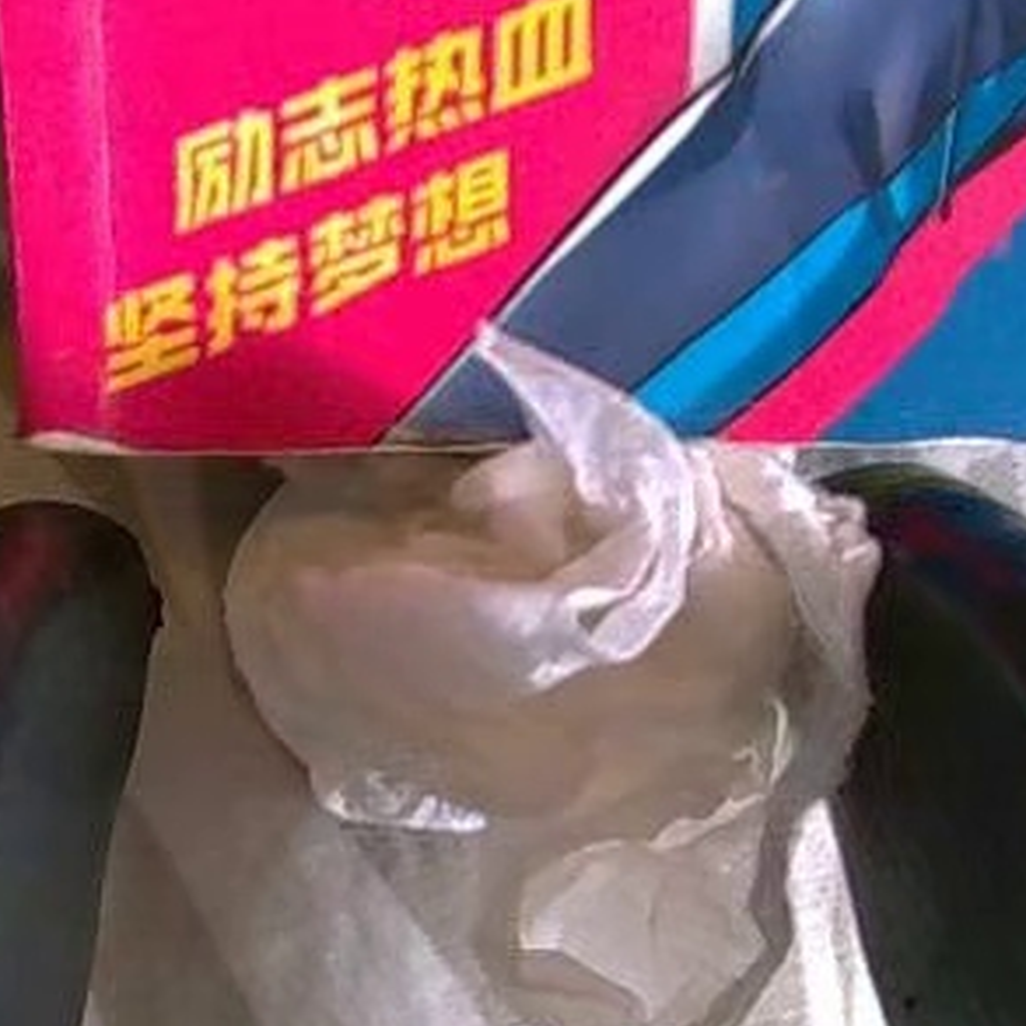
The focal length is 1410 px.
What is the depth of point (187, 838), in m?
0.12
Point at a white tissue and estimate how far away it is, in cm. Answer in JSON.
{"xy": [516, 656], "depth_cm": 8.7}
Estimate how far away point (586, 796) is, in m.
0.10
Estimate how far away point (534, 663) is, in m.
0.09
